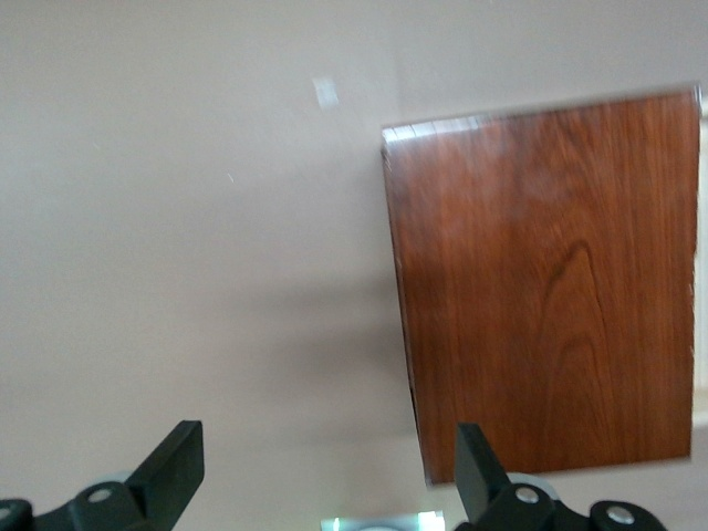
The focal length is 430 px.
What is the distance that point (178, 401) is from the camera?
637 millimetres

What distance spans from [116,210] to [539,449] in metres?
0.588

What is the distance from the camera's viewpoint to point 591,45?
0.520 m

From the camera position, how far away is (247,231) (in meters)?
0.581

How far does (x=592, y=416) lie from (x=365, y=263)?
316 millimetres

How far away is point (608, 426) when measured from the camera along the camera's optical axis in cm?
40.1

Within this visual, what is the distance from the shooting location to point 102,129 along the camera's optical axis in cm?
55.7

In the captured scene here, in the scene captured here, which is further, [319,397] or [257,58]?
[319,397]

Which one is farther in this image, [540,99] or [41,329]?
[41,329]

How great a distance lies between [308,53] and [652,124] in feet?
1.263

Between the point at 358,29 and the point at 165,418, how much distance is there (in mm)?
609

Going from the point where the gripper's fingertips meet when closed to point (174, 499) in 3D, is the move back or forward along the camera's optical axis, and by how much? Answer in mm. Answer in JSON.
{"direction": "back", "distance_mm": 36}

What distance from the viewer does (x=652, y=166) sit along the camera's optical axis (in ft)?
1.151

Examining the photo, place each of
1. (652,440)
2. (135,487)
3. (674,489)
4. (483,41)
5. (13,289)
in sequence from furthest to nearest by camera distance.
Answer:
(674,489), (13,289), (483,41), (652,440), (135,487)

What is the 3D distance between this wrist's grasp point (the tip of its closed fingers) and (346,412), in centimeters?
49.1

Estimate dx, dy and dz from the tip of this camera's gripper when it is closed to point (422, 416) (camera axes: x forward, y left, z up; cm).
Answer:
(23.9, -7.1, -7.6)

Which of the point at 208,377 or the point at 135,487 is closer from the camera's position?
the point at 135,487

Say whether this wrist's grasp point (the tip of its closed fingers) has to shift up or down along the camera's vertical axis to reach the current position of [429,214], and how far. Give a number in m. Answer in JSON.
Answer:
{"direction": "up", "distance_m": 0.110}

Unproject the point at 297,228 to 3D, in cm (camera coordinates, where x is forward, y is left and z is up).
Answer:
(57.8, 8.1, 5.6)

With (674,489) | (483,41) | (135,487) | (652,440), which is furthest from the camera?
(674,489)

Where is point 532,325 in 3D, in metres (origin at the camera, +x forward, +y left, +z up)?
(0.381, -0.156, -0.049)

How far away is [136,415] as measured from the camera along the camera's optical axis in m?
0.644

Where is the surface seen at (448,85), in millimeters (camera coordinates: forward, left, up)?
(535, -114, 231)

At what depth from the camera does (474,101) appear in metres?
0.538

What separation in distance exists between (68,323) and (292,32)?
1.676 feet

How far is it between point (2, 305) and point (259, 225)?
0.398 m

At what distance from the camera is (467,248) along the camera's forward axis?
368 mm
